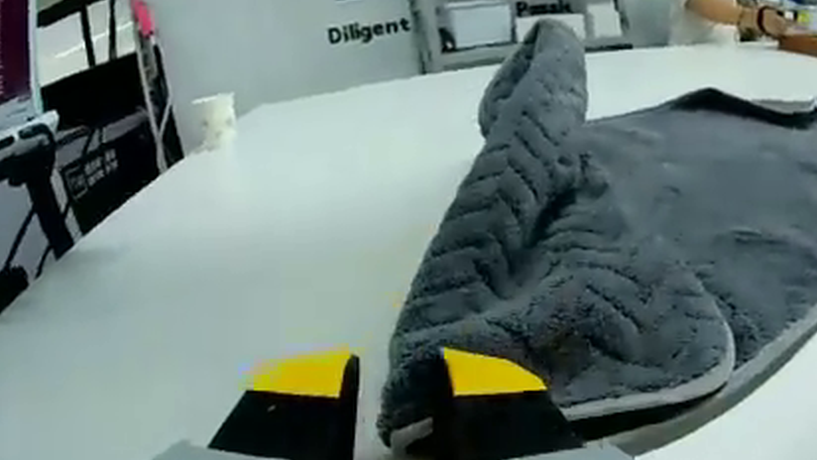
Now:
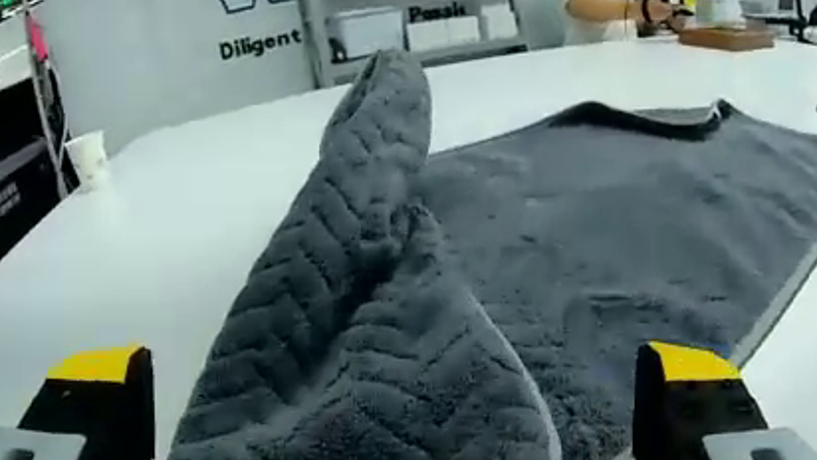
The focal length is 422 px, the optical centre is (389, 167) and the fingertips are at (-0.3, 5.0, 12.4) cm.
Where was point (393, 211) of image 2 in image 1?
[574, 147]
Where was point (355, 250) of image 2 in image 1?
[554, 171]
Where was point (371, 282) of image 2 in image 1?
[559, 205]
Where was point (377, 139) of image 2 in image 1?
[556, 87]
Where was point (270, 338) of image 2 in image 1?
[489, 237]
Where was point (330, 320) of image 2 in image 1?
[530, 231]
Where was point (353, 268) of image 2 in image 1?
[552, 188]
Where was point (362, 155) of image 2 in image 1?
[547, 97]
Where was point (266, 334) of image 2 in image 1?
[484, 234]
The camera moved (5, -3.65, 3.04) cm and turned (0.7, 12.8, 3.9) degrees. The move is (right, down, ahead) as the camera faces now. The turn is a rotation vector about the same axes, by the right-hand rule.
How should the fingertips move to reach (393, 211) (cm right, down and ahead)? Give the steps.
In image 1: (574, 147)
Lens distortion: too large to triangulate
Depth by eye ≈ 21.2 cm
Right of the camera = (x - centre x) * depth / focal length = (393 - 389) * 21.2 / 422 = 0.2 cm
Down from the camera = (y - centre y) * depth / focal length = (211 - 167) * 21.2 / 422 = 2.2 cm
From the fingertips = (right, down, depth) - fingertips = (0.2, 2.2, 21.2) - (-0.3, 5.0, 12.4) = (0.5, -2.8, 8.8) cm
Would the fingertips close on that exact spot? no
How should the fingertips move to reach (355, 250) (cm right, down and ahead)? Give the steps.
In image 1: (554, 171)
Lens distortion: too large to triangulate
Depth by eye ≈ 18.6 cm
Right of the camera = (x - centre x) * depth / focal length = (355 - 389) * 18.6 / 422 = -1.5 cm
Down from the camera = (y - centre y) * depth / focal length = (250 - 167) * 18.6 / 422 = 3.7 cm
From the fingertips = (right, down, depth) - fingertips = (-1.5, 3.7, 18.6) - (-0.3, 5.0, 12.4) = (-1.2, -1.3, 6.2) cm
Would the fingertips close on that exact spot? no
